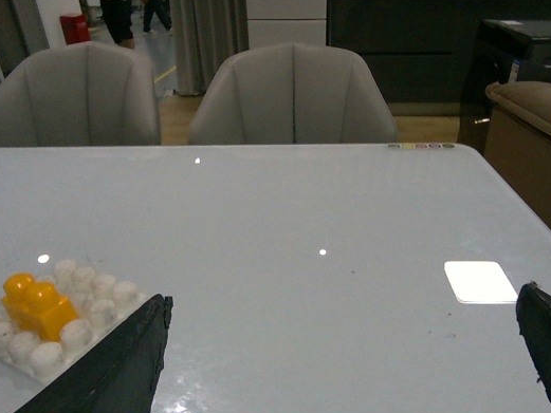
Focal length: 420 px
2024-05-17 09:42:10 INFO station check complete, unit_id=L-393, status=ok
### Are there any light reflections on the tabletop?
Yes, a few small bright spots of light are reflected on its shiny surface.

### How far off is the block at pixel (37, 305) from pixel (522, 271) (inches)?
Straight line: 21.3 inches.

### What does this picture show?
A glossy white table holds a white studded piece with an orange-yellow toy brick on it and a flat white square, with dark gripper fingers at the edges and grey chairs behind the table.

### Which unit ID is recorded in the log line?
The unit ID is L-393.

